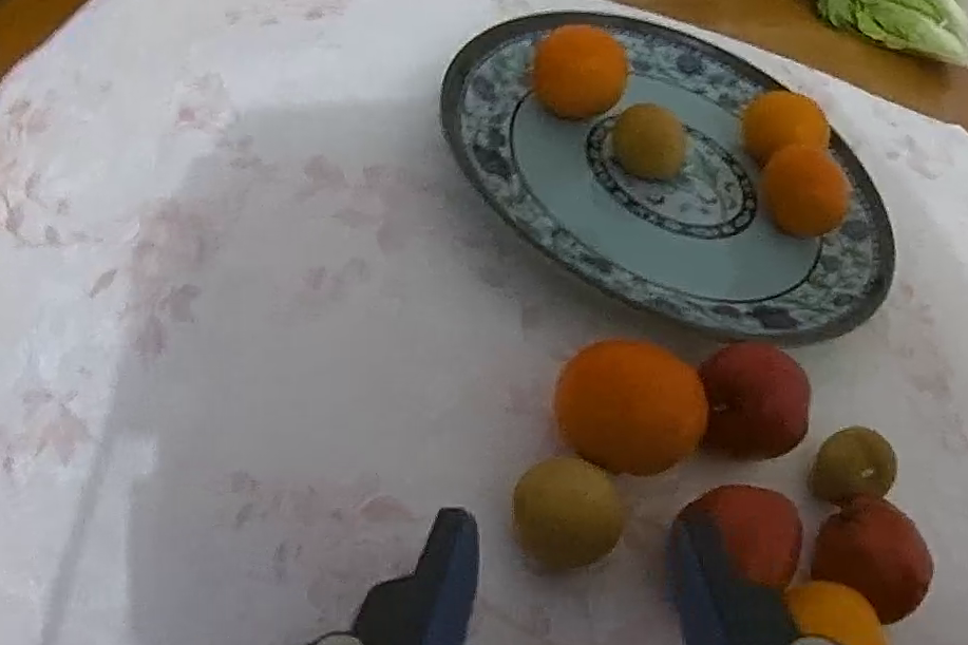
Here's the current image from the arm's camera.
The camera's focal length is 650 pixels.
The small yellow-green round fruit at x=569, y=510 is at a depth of 5.3 inches.
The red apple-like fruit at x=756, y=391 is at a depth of 6.1 inches.
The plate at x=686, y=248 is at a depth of 8.2 inches.
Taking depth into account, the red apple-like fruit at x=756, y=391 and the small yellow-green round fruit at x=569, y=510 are 2.2 inches apart.
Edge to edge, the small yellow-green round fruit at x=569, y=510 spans 0.9 inches.
